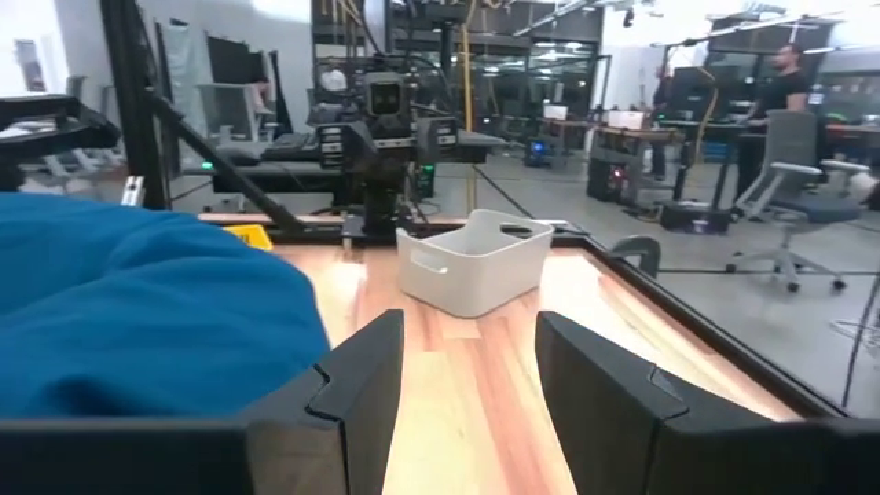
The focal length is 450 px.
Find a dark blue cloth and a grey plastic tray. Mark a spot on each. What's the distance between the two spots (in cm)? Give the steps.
Dark blue cloth: at (139, 303), depth ≈ 13.3 cm
Grey plastic tray: at (475, 259), depth ≈ 48.5 cm
Offset across the image ≈ 13.0 cm
Depth offset = 48.5 − 13.3 = 35.2 cm
Distance = √(offset across the image² + depth offset²) = √(13.0² + 35.2²) = 37.5 cm
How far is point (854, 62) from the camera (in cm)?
376.1
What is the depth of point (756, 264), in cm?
333.7
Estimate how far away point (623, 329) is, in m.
0.518
